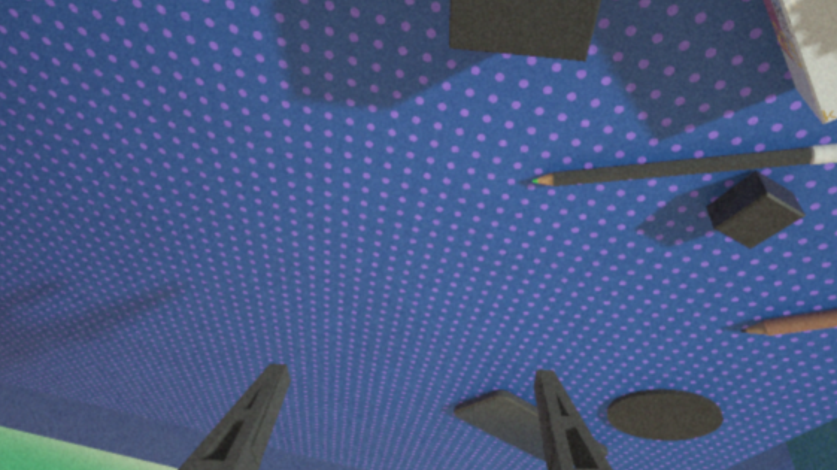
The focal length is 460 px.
[request] How much lateral travel brings the tool tip in line with the phone seen at [508, 420]? No need to be exact.
[reply] 6 centimetres to the right
[request] How much approach distance remains between the fingertips and the phone seen at [508, 420]? No need to be exact.
[reply] approximately 17 centimetres
[request] Which is nearer to the fingertips of the gripper, the block seen at [754, 211] or the coaster seen at [664, 415]?
[reply] the block
[request] Give the along-axis distance from the fingertip plane to the pencil seen at [700, 166]. No need to be exact.
[reply] approximately 10 centimetres
